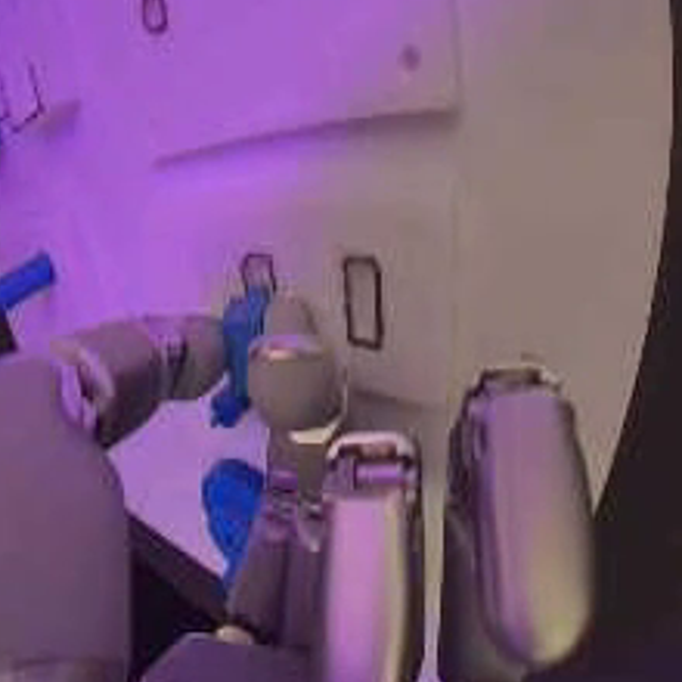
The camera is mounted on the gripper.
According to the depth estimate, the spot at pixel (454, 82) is 9.9 cm from the camera.
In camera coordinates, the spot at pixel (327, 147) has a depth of 11.8 cm.
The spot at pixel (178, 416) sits 21.2 cm from the camera.
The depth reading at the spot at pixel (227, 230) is 14.1 cm.
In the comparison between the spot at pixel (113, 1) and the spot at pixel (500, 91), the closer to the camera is the spot at pixel (500, 91).
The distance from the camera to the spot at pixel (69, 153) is 16.2 cm.
